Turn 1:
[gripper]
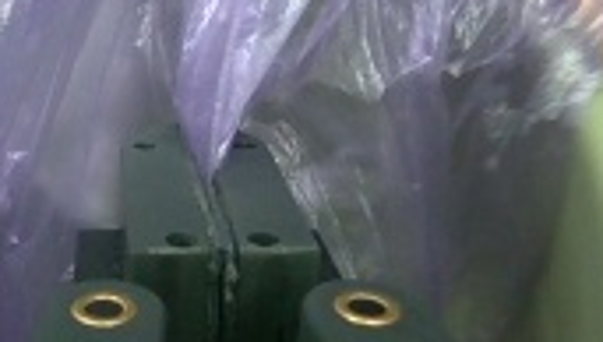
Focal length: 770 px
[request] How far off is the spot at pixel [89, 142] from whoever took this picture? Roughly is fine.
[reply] approx. 120 mm
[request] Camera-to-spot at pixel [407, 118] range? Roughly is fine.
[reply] approx. 118 mm
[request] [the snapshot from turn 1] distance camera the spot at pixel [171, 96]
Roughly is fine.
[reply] approx. 116 mm
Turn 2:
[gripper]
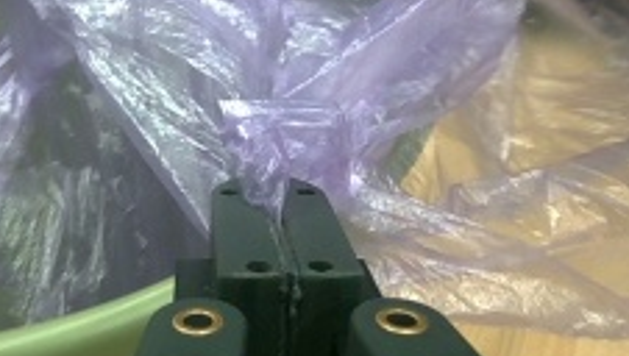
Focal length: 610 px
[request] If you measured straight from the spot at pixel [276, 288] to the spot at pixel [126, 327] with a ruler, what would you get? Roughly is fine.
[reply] approx. 30 mm
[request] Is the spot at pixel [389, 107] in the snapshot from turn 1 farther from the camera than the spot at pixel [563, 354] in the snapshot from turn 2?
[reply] nope
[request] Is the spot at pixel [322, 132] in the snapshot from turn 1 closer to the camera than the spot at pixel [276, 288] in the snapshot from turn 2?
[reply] nope
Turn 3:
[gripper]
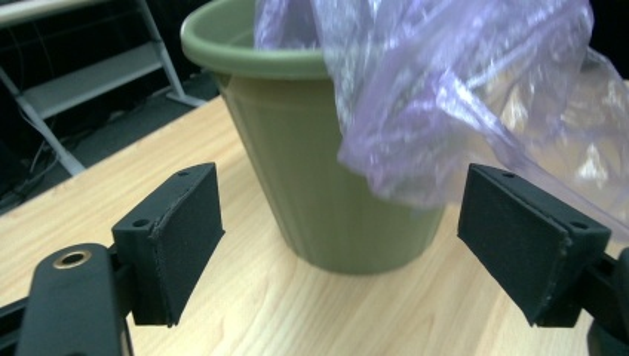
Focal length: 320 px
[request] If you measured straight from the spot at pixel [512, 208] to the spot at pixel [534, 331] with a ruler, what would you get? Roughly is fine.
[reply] approx. 209 mm
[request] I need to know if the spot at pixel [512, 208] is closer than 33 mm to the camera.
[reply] nope
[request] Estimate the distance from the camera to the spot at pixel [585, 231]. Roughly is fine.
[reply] approx. 63 mm
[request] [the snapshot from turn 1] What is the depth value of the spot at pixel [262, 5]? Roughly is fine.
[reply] approx. 106 mm
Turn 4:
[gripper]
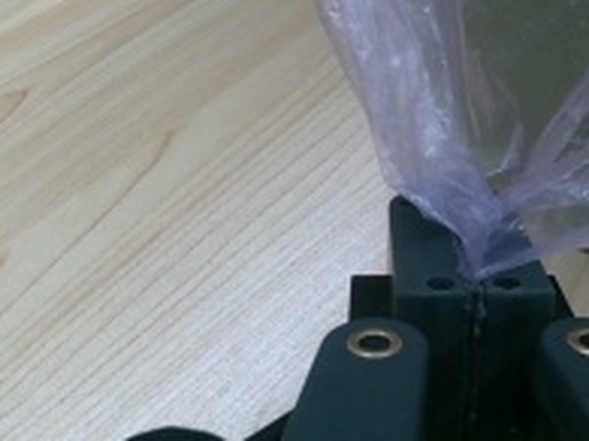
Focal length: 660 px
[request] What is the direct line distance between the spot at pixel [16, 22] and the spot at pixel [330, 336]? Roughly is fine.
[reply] approx. 257 mm
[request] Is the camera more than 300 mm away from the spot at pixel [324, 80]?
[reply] nope
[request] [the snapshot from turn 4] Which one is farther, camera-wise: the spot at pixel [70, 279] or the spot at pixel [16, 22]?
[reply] the spot at pixel [16, 22]
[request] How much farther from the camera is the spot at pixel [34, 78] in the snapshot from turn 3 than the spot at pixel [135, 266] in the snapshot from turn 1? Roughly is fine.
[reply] 1541 mm
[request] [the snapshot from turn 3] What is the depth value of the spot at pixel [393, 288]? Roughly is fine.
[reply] approx. 263 mm
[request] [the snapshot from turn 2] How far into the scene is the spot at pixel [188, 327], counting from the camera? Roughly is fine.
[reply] approx. 73 mm
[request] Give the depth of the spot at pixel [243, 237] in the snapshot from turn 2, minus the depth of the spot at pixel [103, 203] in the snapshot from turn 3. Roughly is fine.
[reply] -298 mm
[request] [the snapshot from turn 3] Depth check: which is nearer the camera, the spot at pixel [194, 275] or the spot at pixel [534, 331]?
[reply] the spot at pixel [194, 275]
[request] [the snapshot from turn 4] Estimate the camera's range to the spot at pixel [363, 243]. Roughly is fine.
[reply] approx. 186 mm
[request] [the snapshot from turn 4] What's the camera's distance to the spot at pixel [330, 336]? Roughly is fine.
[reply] approx. 77 mm
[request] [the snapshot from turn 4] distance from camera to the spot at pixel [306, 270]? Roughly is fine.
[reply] approx. 183 mm
